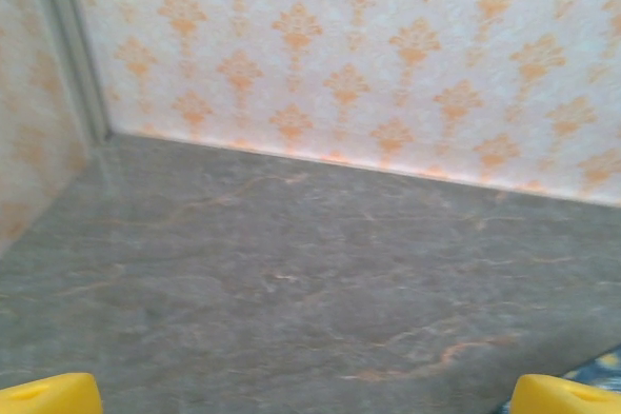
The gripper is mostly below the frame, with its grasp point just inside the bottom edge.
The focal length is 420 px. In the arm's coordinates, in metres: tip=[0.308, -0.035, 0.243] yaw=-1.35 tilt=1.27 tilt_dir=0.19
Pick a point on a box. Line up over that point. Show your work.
Box: pixel (600, 368)
Going straight down, the gripper lands: below the picture
Error right in the picture ≈ 0.221 m
Error up in the picture ≈ 0.106 m
Picture right, in the arm's axes = (cos(yaw), sin(yaw)) = (cos(-1.35), sin(-1.35)) = (0.219, -0.976)
Picture up, in the arm's axes = (-sin(yaw), cos(yaw)) = (0.976, 0.219)
Move = error right × picture right + error up × picture up = 0.221 × (0.219, -0.976) + 0.106 × (0.976, 0.219) = (0.152, -0.192) m
Goal = tip + move = (0.308, -0.035) + (0.152, -0.192) = (0.460, -0.227) m
Distance to move = √(0.152² + (-0.192)²) = 0.245 m
Lined up already (within 0.02 m)? 0.245 ≥ 0.02, so no
